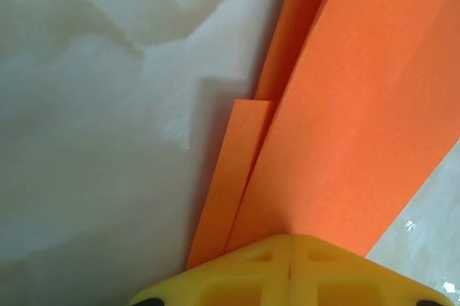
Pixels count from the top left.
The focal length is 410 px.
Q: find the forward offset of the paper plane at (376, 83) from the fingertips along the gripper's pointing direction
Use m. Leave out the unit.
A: 0.024
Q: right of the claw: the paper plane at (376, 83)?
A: Yes.
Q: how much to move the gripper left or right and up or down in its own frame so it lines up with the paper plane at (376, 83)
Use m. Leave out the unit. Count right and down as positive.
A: 0.021, -0.033
